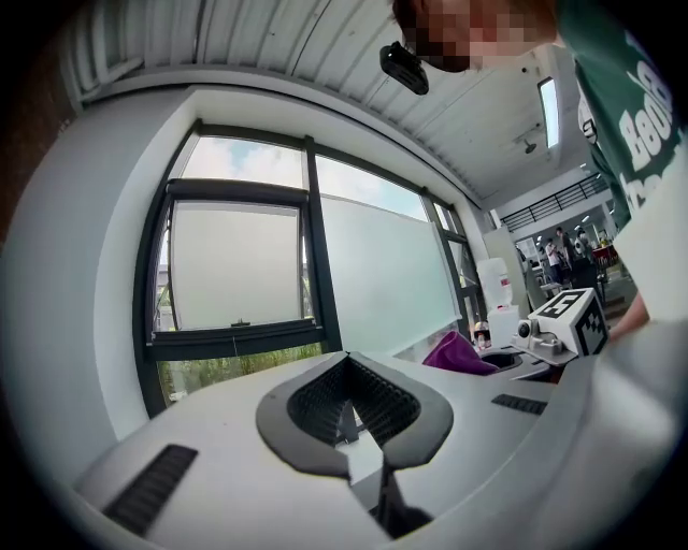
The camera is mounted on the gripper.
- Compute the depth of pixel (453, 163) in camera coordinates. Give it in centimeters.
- 192.4 cm
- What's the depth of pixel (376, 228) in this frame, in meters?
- 1.362 m
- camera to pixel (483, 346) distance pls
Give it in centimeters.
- 134.1 cm
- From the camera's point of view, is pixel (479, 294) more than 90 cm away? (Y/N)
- Y
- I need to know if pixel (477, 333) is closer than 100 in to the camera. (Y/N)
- Y
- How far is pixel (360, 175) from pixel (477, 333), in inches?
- 85.3 in
